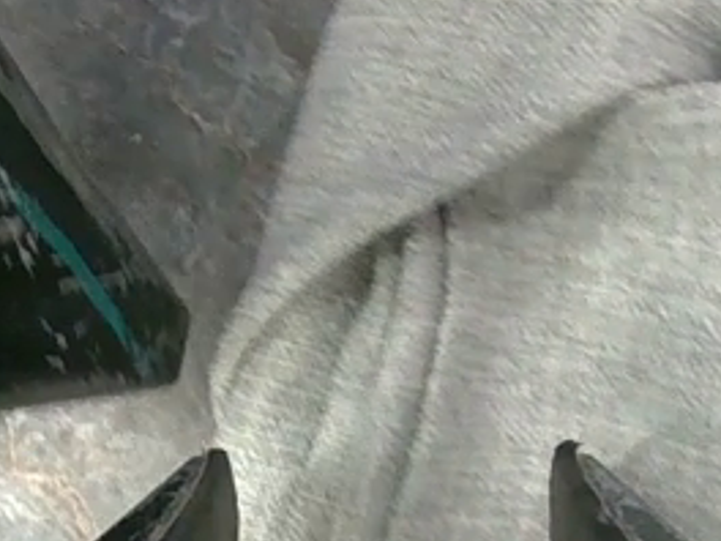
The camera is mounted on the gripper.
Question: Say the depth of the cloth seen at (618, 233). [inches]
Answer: 6.5 in

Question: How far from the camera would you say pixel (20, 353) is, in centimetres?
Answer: 14.7 cm

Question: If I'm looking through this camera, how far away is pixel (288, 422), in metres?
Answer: 0.172 m

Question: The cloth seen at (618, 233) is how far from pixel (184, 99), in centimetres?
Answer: 7.7 cm

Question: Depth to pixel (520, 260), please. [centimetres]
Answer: 16.9 cm

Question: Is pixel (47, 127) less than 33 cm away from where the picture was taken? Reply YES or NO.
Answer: YES

